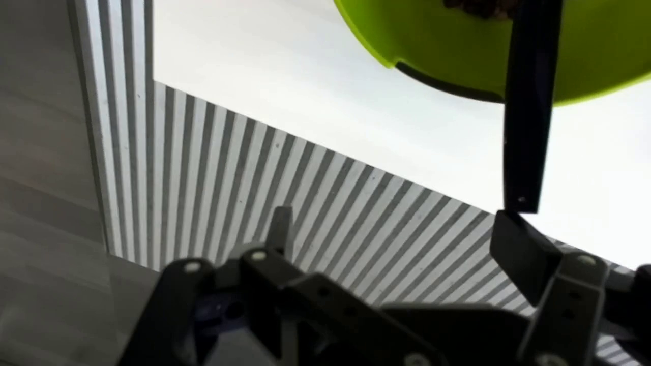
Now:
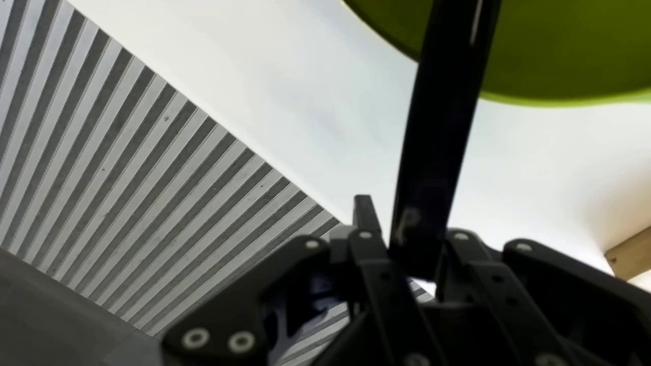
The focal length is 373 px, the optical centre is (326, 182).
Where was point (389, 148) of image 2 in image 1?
[479, 136]
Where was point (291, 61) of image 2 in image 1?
[385, 100]
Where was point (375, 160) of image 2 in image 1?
[470, 148]
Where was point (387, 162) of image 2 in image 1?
[481, 147]
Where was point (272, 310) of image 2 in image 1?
on the gripper
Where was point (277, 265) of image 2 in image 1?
on the gripper
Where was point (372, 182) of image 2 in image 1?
[474, 165]
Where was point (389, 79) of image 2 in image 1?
hidden
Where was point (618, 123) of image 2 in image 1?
out of view
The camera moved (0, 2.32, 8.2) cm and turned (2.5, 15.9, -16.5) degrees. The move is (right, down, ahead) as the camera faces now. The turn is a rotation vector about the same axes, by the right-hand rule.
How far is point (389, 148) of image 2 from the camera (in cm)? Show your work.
Same point in image 1: (479, 136)
Lens distortion: small
Corrected for the turn = (479, 136) rotated by (-2.5, -15.9, 16.5) degrees = (373, 183)
Disparity in y = 183 − 148 = 35 px
Pixels from centre = 183 − 182 = 1 px
Depth = (focal length × move down − pixels from centre × move ahead) / disparity = (373 × 2.32 − 1 × 8.2) / 35 = (865.36 − 8.2) / 35 = 857.16 / 35 = 24.5 cm
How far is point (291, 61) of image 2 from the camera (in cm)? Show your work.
Same point in image 1: (385, 100)
Lens distortion: small
Corrected for the turn = (385, 100) rotated by (-2.5, -15.9, 16.5) degrees = (300, 123)
Disparity in y = 123 − 61 = 62 px
Pixels from centre = 123 − 182 = -59 px
Depth = (focal length × move down − pixels from centre × move ahead) / disparity = (373 × 2.32 − (-59) × 8.2) / 62 = (865.36 − (-483.8)) / 62 = 1349.16 / 62 = 21.8 cm
